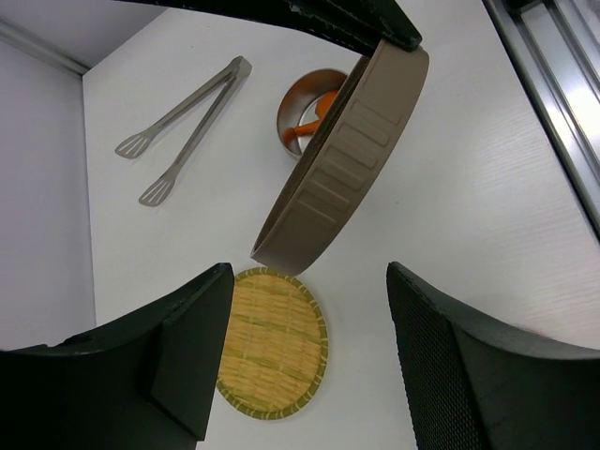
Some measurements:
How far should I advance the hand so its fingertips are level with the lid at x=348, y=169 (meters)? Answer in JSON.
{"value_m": 0.006}
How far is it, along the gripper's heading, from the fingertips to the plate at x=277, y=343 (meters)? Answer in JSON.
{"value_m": 0.096}
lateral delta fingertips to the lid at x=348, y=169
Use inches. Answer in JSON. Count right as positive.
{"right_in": 0.5}
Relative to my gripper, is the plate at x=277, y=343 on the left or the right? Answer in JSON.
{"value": "left"}
